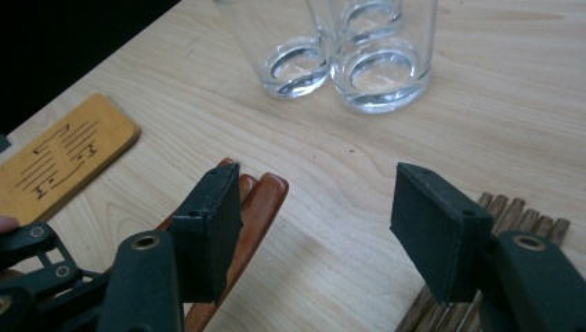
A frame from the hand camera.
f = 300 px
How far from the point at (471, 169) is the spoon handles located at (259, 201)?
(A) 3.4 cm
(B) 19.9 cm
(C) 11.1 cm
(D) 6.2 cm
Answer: C
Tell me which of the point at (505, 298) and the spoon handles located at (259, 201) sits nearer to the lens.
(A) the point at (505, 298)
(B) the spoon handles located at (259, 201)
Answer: A
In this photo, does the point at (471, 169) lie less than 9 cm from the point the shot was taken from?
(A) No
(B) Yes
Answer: A
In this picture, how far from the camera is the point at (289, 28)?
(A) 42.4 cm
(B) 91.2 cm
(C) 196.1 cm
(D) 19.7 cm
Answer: D
